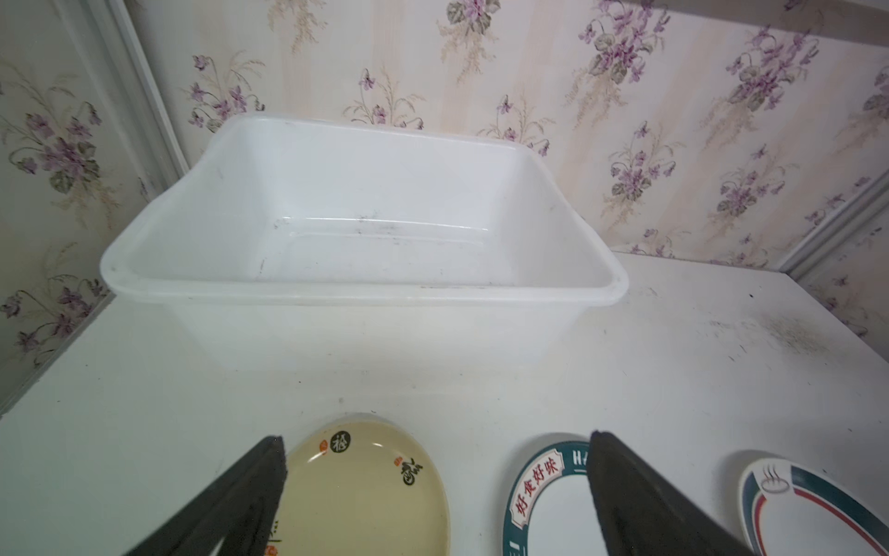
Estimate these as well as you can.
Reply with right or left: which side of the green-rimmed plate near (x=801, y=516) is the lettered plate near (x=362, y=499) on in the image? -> Left
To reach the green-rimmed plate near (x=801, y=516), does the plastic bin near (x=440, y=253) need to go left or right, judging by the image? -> Right
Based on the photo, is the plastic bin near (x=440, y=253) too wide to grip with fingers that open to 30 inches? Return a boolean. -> False
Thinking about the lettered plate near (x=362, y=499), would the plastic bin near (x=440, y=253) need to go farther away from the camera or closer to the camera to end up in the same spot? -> Closer
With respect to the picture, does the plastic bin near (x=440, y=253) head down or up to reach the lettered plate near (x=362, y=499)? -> Down
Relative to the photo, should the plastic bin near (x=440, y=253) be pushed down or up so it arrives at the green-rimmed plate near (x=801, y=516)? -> Down
